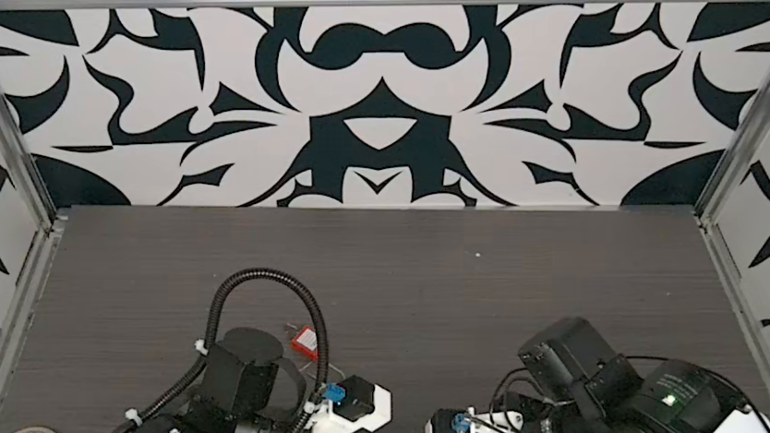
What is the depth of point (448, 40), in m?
1.050
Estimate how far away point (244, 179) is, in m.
1.236
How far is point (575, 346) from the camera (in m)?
0.579
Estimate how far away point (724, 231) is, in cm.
127.8
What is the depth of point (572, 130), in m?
1.173
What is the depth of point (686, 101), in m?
1.131
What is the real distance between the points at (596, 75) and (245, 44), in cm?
54.4
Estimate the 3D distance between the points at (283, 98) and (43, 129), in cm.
40.2
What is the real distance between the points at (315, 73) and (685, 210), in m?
0.724
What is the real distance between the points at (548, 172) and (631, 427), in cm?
80.5
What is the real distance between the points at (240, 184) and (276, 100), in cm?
18.5
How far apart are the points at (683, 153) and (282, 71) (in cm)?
69.9
